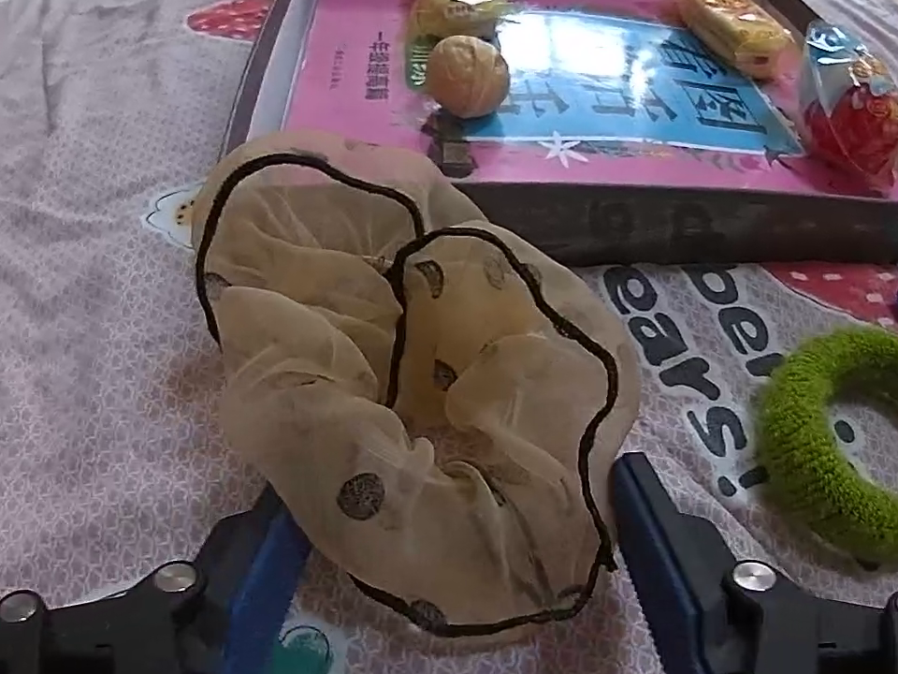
**Question:** Along the viewing direction, how far away is the beige scrunchie @ (451, 475), in centimeters? Tell me briefly.
**Answer:** Maybe 9.6cm.

**Question:** What would you say the width of the beige scrunchie @ (451, 475) is, in centimeters? Tell me briefly.
**Answer:** About 6.5cm across.

